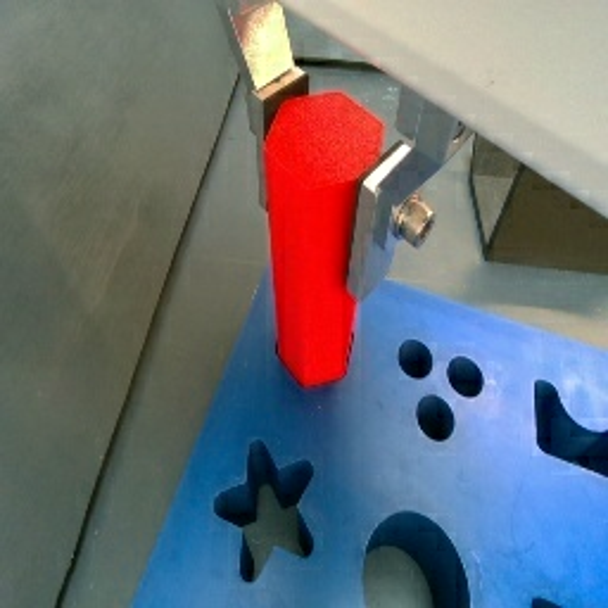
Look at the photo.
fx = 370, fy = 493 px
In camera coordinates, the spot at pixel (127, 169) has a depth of 28.1 centimeters.
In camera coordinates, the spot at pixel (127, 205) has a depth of 27.4 centimeters.
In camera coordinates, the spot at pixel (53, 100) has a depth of 24.9 centimeters.
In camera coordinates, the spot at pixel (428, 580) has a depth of 18.1 centimeters.
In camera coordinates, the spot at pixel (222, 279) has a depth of 29.5 centimeters.
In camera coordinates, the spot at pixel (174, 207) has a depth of 30.9 centimeters.
